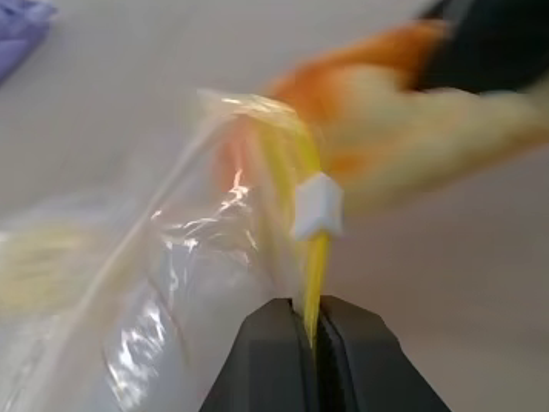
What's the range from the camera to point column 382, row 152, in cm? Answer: 13.0
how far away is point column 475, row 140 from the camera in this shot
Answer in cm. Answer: 13.5
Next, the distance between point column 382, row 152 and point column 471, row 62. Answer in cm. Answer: 3.2
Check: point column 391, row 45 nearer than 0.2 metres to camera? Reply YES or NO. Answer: YES
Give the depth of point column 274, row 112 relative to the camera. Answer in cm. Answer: 13.3
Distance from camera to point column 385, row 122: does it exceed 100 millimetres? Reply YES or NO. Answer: YES
